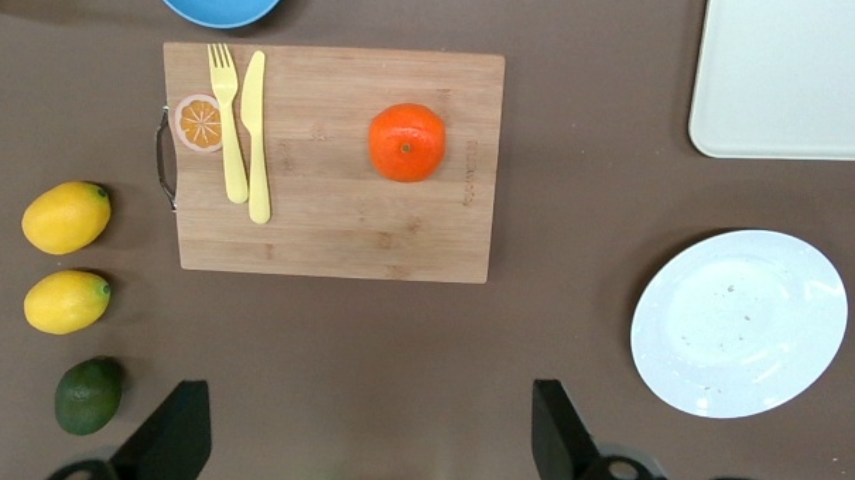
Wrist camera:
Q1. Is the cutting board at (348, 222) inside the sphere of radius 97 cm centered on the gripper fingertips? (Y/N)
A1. Y

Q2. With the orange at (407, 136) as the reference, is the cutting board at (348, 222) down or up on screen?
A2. down

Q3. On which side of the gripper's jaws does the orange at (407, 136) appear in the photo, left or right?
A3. right

